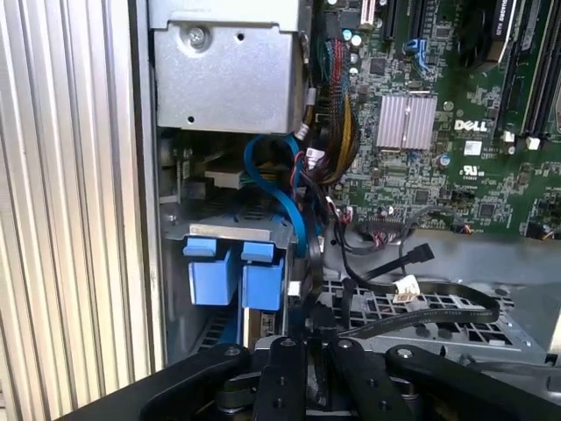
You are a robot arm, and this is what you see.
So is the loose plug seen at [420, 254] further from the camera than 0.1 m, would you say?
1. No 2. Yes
2
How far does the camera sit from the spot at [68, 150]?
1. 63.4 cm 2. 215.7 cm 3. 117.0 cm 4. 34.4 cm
4
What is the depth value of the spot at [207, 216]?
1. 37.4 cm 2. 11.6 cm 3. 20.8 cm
3
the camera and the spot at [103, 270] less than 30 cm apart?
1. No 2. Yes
1
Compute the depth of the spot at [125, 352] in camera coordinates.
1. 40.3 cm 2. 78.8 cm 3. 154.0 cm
1
